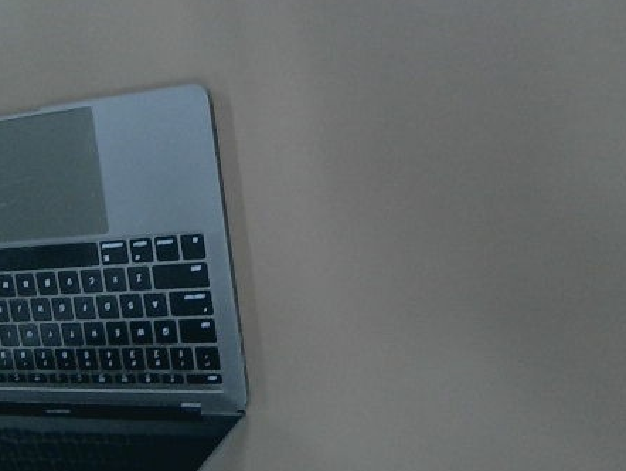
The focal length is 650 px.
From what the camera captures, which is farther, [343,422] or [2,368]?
[2,368]

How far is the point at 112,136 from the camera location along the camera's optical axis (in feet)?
1.409

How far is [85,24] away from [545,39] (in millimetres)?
290

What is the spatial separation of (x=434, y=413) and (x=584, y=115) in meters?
0.189

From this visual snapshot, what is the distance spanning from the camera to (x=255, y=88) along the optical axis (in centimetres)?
40.1

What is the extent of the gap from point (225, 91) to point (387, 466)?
25.2 centimetres

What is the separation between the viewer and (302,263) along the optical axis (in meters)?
0.405

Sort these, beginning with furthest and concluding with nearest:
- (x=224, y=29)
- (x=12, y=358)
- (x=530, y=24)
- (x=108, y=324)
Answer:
(x=12, y=358) > (x=108, y=324) > (x=224, y=29) > (x=530, y=24)

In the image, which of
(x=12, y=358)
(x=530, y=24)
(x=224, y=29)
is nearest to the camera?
(x=530, y=24)

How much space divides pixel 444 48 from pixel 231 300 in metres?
0.197

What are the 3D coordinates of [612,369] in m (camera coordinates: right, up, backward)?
(0.162, -0.073, -0.353)

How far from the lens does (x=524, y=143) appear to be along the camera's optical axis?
35.3 cm

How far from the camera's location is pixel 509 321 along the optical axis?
0.368 m

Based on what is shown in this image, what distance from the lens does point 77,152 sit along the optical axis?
0.440 meters

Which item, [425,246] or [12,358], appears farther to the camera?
[12,358]

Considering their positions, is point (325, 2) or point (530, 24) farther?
point (325, 2)

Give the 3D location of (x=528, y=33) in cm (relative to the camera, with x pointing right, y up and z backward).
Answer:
(11.4, 10.6, -34.5)

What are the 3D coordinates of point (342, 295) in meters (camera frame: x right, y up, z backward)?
(0.018, -0.037, -0.399)

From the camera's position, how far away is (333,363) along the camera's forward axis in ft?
1.336

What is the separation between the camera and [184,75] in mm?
415

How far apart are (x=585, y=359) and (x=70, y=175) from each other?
34.3cm

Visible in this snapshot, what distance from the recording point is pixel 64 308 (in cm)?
46.0

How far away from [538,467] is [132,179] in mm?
305
